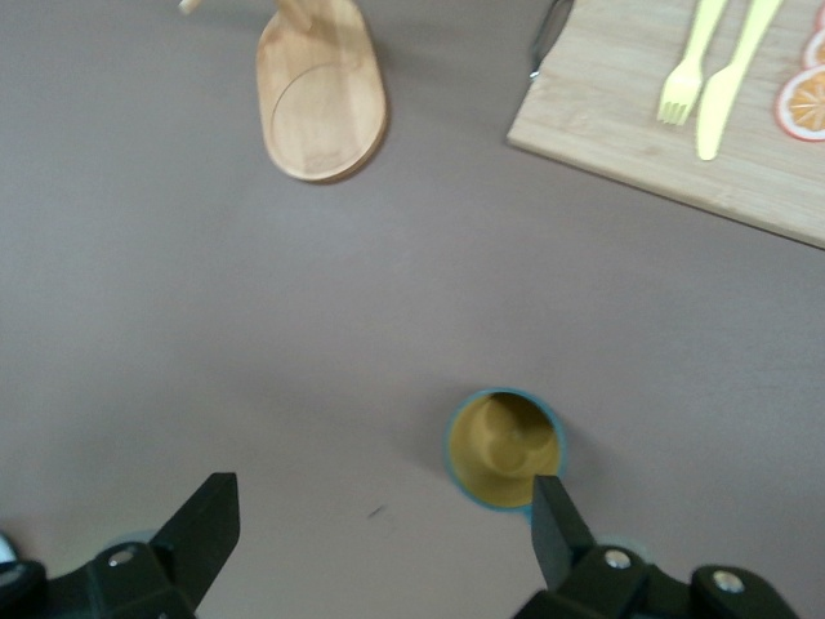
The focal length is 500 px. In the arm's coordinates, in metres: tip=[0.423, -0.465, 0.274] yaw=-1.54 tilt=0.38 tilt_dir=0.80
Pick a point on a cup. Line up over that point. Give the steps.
Cup: pixel (505, 439)
Going straight down, the gripper lands at: (493, 441)
Error right in the picture ≈ 0.010 m
Error up in the picture ≈ 0.003 m
Picture right, in the arm's axes = (cos(yaw), sin(yaw)) = (cos(-1.54), sin(-1.54)) = (0.031, -1.000)
Picture up, in the arm's axes = (-sin(yaw), cos(yaw)) = (1.000, 0.031)
Move = error right · picture right + error up · picture up = 0.010 · (0.031, -1.000) + 0.003 · (1.000, 0.031) = (0.003, -0.010) m
Target = tip + move = (0.423, -0.465) + (0.003, -0.010) = (0.426, -0.475) m
Length of the move = √(0.003² + (-0.010)²) = 0.010 m
Lined up before the move (within 0.02 m)? 0.010 < 0.02, so yes
